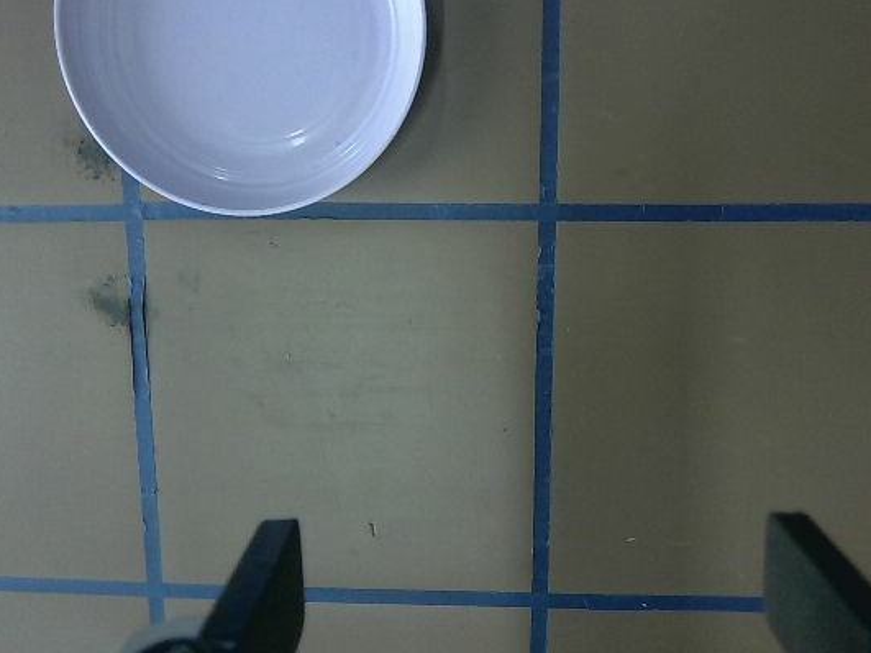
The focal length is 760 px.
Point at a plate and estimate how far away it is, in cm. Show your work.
Location: (238, 38)
Edges: (54, 41), (425, 41)
Apparent span = 425 - 54 = 371 px
True span: about 19.8 cm
Depth = focal length * true span / apparent span = 760 * 19.8 / 371 = 40.6 cm
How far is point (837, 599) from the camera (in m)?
0.116
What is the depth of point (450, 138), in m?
0.427
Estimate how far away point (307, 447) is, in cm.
45.7
